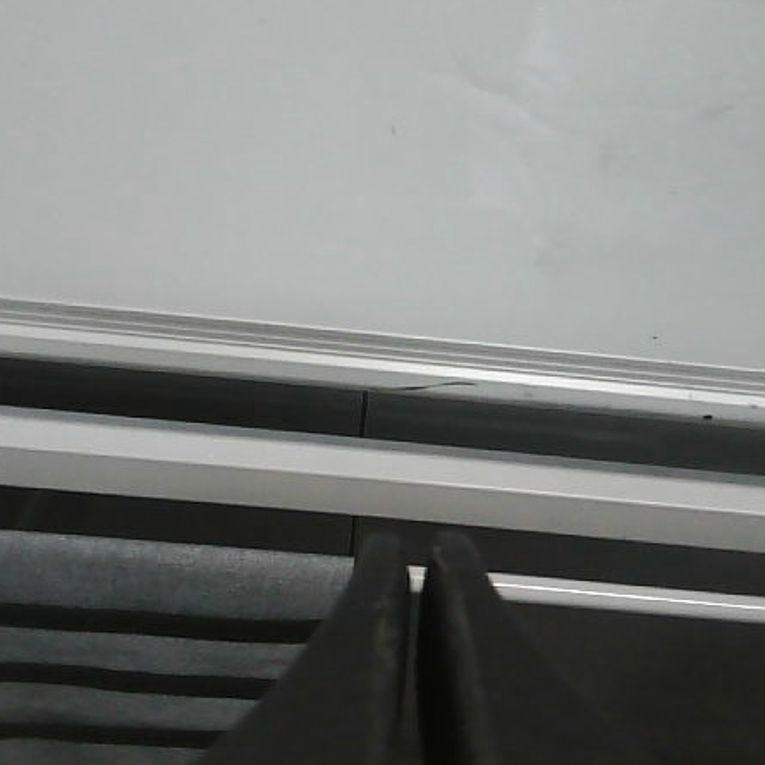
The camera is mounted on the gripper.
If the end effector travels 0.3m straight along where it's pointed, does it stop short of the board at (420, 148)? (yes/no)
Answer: no
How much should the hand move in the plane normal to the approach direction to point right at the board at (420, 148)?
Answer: right by 0.002m, then up by 0.044m
